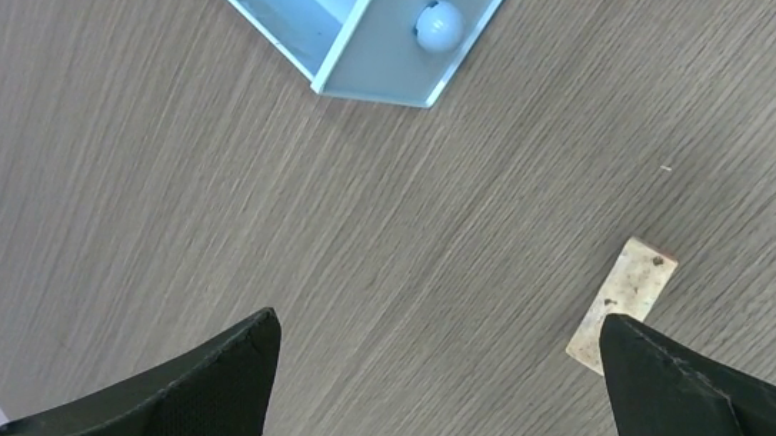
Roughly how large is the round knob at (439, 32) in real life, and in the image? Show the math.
True span ≈ 1.8 cm
Opposite edges: (439, 2), (439, 52)
Apparent span = 52 - 2 = 50 px
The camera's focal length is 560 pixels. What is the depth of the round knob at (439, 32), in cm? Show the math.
Distance from the camera = focal length * true span / apparent span = 560 * 1.8 / 50 = 20.2 cm
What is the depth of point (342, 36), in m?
0.184
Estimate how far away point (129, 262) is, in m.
0.365
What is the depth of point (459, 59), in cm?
24.6
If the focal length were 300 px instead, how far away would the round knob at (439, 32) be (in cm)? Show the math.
Distance from the camera = focal length * true span / apparent span = 300 * 1.8 / 50 = 10.8 cm
